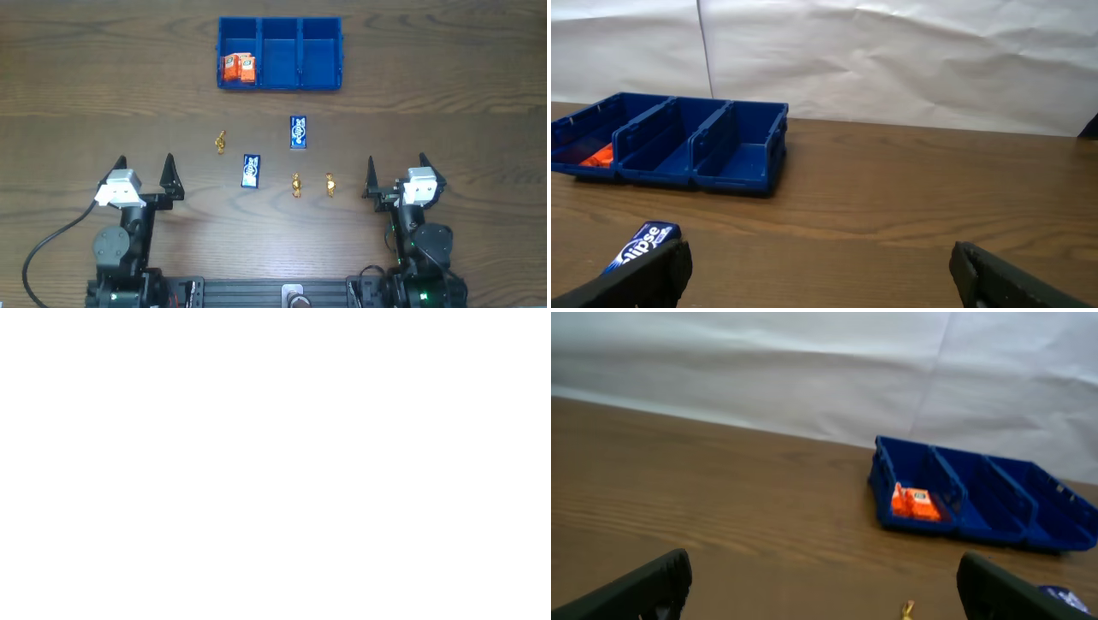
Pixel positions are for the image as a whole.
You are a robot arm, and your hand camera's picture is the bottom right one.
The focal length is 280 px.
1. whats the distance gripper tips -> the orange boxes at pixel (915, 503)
34.0 cm
